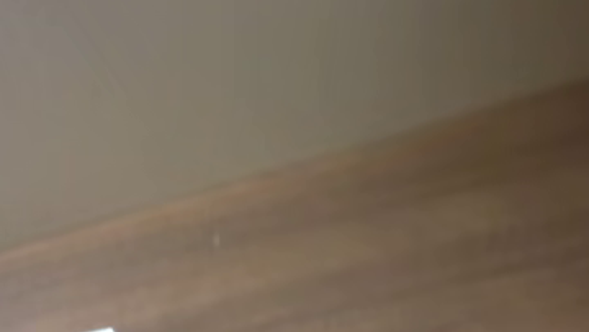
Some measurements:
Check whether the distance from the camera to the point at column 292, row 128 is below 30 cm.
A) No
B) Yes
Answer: A) No
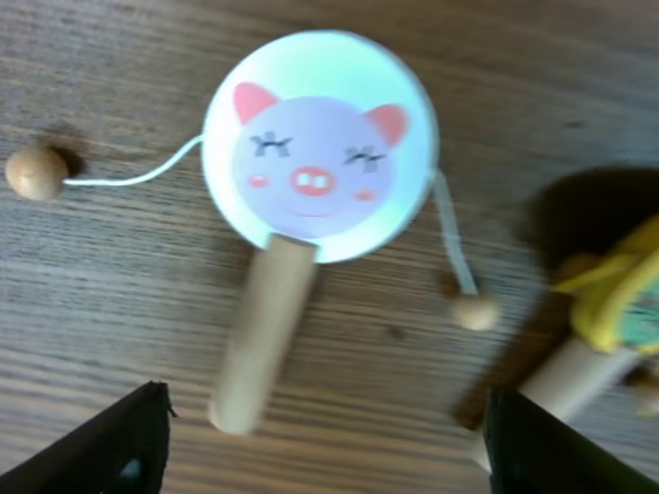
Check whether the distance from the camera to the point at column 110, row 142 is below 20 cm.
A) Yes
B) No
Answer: A) Yes
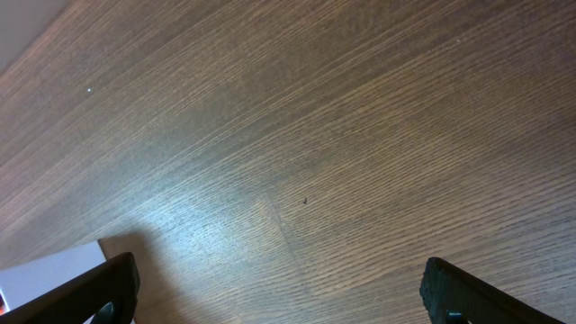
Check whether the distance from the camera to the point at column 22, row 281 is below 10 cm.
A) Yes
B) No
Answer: B) No
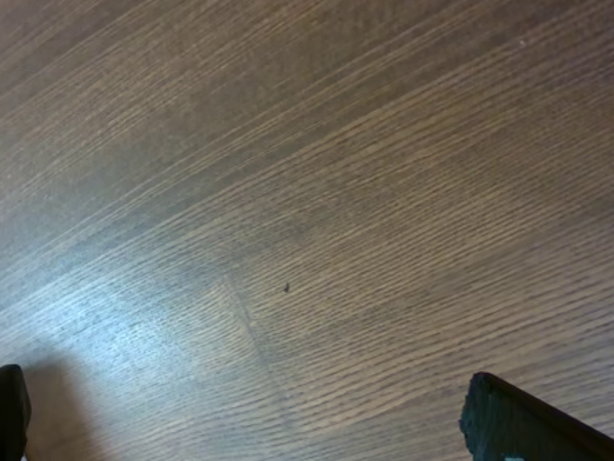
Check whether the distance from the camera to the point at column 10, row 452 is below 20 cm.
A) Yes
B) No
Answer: A) Yes
